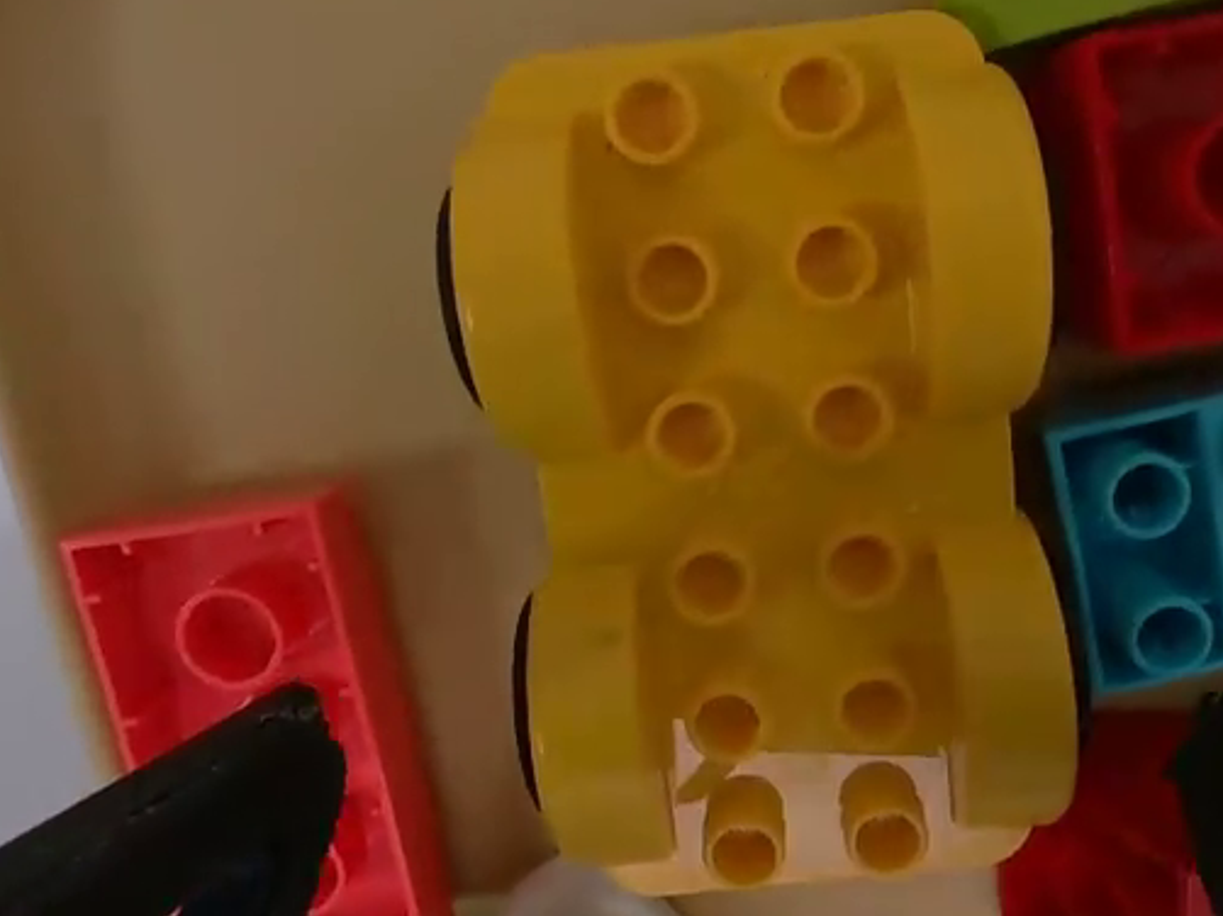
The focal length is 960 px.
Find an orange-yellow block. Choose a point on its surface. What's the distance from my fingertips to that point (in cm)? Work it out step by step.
Where the fingertips would meet: pixel (754, 744), depth ≈ 9.5 cm
Orange-yellow block: pixel (754, 261), depth ≈ 9.6 cm
Ahead = object depth - fingertip depth = 9.6 - 9.5 = 0.1 cm
Right of the fingertips ≈ 0.0 cm
Down from the fingertips ≈ -4.8 cm
Total distance = sqrt(ahead^2 + right^2 + down^2) = sqrt(0.1^2 + 0.0^2 + (-4.8)^2) = 4.8 cm
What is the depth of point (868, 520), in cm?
10.0
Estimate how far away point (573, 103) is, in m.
0.095
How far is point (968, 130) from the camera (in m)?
0.089
